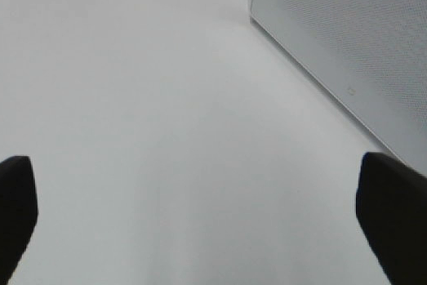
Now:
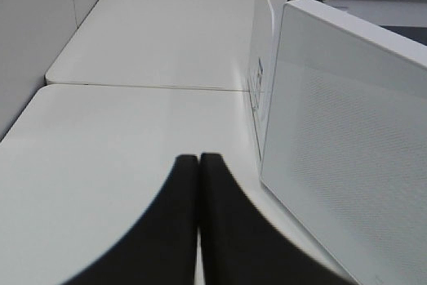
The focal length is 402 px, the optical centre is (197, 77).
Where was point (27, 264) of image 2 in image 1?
[36, 89]
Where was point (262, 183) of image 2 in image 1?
[251, 17]
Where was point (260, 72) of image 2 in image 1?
out of view
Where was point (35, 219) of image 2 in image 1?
[38, 53]
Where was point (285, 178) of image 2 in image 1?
[273, 11]
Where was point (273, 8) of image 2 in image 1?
out of view
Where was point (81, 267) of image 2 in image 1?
[86, 90]
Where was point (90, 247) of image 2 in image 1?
[92, 74]
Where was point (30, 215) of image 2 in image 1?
[33, 50]
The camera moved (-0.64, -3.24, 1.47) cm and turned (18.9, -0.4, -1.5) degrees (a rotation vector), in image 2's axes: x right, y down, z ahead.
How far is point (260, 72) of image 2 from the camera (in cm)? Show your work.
Match in image 1: out of view, so can't triangulate
Depth ≈ 55.7 cm
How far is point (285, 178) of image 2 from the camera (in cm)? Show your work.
Match in image 1: (273, 11)
Lens distortion: small
Corrected for the turn = (273, 11) rotated by (-18.9, 0.4, 1.5) degrees = (276, 147)
Shift in y = 147 − 178 = -31 px
Pixels from centre = 147 − 77 = 70 px
Depth = (focal length × move down − pixels from centre × move ahead) / shift = (402 × (-3.24) − 70 × 1.47) / (-31) = (-1302.48 − 102.9) / (-31) = -1405.38 / (-31) = 45.3 cm
